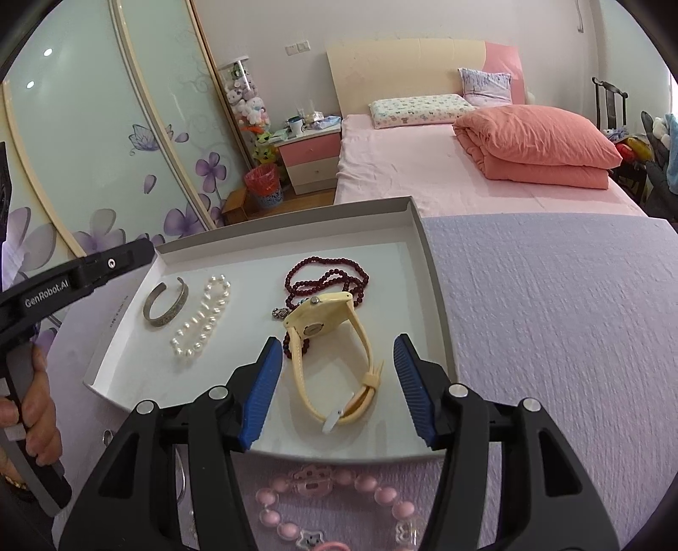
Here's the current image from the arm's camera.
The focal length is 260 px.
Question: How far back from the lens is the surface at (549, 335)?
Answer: 0.14 m

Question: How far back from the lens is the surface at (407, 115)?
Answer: 1.28 m

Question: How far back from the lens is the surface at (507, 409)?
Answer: 0.07 m

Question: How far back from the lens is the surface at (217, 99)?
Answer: 1.53 m

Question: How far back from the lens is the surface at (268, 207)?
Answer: 1.84 m

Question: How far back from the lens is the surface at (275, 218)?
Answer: 0.25 m

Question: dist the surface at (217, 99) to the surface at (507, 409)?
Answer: 2.26 m

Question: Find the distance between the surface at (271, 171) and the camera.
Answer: 1.72 m

